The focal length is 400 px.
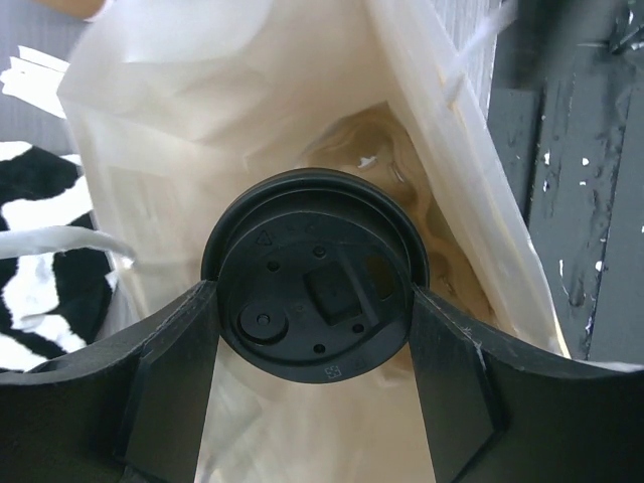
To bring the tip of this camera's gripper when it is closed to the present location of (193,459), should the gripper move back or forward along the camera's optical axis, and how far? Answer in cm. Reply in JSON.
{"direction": "back", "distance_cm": 3.5}

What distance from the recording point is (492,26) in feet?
1.093

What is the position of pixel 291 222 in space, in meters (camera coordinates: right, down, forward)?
(-0.010, -0.007, 0.131)

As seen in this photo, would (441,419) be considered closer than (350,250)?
Yes

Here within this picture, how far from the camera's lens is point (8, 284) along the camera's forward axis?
0.365 meters

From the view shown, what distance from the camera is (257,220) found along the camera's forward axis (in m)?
0.135

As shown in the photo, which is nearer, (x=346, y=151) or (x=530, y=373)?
(x=530, y=373)

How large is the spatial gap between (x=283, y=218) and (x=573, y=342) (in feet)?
1.039

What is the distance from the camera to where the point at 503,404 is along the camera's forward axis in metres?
0.072

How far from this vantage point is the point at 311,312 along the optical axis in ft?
0.470

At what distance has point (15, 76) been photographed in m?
0.476

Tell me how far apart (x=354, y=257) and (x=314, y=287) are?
0.018 meters

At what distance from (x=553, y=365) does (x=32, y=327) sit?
452 millimetres

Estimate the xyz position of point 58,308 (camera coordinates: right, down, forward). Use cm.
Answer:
(-27.0, 6.6, 40.0)

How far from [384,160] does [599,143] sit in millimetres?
174

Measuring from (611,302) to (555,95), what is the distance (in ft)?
0.580

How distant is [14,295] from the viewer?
1.209ft

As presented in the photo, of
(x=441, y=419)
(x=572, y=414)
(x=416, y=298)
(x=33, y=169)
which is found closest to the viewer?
(x=572, y=414)

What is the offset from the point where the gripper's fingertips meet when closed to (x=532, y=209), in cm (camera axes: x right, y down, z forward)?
(18.3, -4.7, 18.6)

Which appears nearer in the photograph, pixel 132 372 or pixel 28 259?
pixel 132 372

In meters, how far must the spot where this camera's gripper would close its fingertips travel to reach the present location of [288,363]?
0.029

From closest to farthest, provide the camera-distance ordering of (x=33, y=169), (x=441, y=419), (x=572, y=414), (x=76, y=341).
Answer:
1. (x=572, y=414)
2. (x=441, y=419)
3. (x=33, y=169)
4. (x=76, y=341)

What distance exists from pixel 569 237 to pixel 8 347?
1.679ft

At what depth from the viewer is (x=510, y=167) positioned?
34.4 centimetres

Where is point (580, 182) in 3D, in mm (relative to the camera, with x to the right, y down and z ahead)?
(213, -50, 323)

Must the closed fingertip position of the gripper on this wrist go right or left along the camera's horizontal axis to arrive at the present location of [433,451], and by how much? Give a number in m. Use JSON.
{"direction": "right", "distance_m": 0.036}

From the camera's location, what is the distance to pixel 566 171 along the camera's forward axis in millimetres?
326
